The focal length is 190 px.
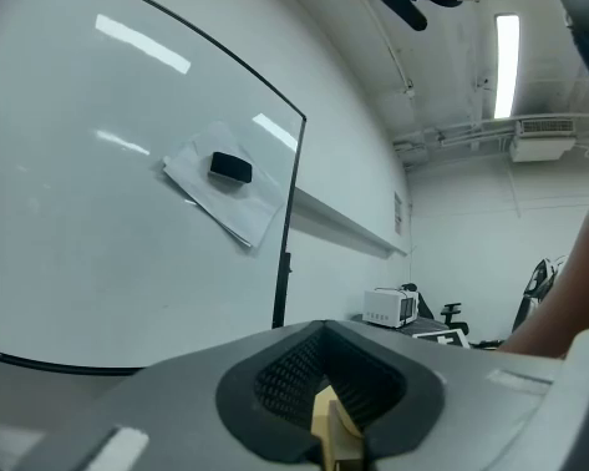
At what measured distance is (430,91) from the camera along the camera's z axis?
1623 millimetres

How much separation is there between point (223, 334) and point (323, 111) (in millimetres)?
1366

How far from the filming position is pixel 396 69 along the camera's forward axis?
4.586 ft

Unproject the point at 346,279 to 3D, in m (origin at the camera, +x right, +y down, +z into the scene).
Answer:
(0.443, 0.386, 1.548)

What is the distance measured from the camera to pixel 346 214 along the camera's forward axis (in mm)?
1280

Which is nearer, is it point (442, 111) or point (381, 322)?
point (381, 322)

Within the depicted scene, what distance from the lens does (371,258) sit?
196.8 cm

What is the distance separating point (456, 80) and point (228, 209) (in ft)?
9.356

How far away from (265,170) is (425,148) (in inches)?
123.42

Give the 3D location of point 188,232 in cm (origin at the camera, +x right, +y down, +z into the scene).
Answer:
(-24.8, -0.7, 42.3)

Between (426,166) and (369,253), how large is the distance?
237.9 cm

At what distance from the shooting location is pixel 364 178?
156.4cm

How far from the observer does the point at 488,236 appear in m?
1.923

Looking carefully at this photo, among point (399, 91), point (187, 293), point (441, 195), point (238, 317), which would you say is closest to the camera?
point (187, 293)

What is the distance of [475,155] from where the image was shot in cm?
219.6

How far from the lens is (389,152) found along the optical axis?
228.6 centimetres

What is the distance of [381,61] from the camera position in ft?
4.539

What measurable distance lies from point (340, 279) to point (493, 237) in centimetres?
263.2

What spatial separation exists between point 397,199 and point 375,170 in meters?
0.941

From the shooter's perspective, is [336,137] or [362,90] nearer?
[336,137]

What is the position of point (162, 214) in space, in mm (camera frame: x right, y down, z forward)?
(-291, -44, 382)

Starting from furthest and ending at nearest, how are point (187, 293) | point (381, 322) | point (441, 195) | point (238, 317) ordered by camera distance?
point (441, 195)
point (381, 322)
point (238, 317)
point (187, 293)

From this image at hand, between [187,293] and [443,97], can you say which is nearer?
[187,293]
